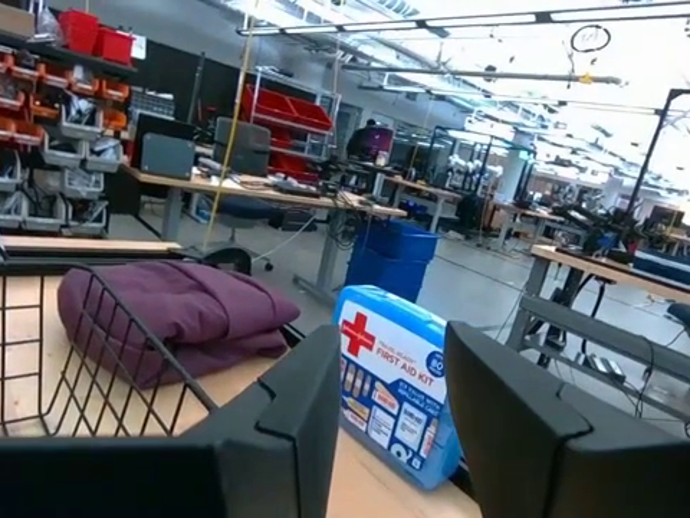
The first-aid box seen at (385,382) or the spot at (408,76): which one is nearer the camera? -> Closer: the first-aid box seen at (385,382)
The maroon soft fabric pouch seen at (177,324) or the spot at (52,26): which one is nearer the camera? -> Closer: the maroon soft fabric pouch seen at (177,324)
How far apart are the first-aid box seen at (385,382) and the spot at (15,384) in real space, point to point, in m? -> roughly 0.32m
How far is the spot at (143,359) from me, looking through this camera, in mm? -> Estimated at 431mm.
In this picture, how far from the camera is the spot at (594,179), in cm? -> Roughly 504cm from the viewpoint.
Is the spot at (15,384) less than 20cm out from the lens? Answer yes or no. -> no
